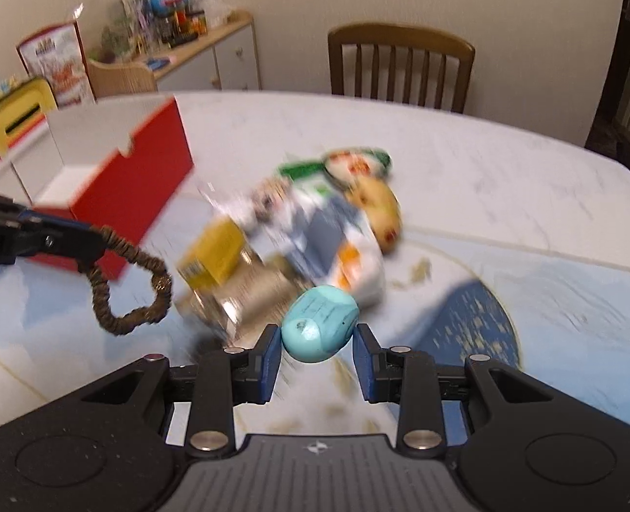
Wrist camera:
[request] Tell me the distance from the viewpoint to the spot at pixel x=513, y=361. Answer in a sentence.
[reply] The scene depth at the spot at pixel x=513, y=361 is 26.3 centimetres.
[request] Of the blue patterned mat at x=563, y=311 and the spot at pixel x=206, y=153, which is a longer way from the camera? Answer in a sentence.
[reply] Out of the blue patterned mat at x=563, y=311 and the spot at pixel x=206, y=153, the one further from the camera is the spot at pixel x=206, y=153.
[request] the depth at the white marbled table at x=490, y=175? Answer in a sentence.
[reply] The image puts the white marbled table at x=490, y=175 at a depth of 43.0 centimetres.
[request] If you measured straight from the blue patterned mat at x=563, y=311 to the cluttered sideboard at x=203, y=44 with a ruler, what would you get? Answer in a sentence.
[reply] The cluttered sideboard at x=203, y=44 lies at a distance from the blue patterned mat at x=563, y=311 of about 101.7 centimetres.
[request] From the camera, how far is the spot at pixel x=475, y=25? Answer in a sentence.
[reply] From the lens, the spot at pixel x=475, y=25 is about 90.5 centimetres away.
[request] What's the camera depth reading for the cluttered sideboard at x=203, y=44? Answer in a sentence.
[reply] The cluttered sideboard at x=203, y=44 sits 85.5 centimetres from the camera.
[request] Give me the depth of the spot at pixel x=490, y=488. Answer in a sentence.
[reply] From the viewpoint of this photo, the spot at pixel x=490, y=488 is 4.2 centimetres away.
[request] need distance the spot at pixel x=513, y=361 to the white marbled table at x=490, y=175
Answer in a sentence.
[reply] Going straight from the spot at pixel x=513, y=361 to the white marbled table at x=490, y=175 covers 26.5 centimetres.
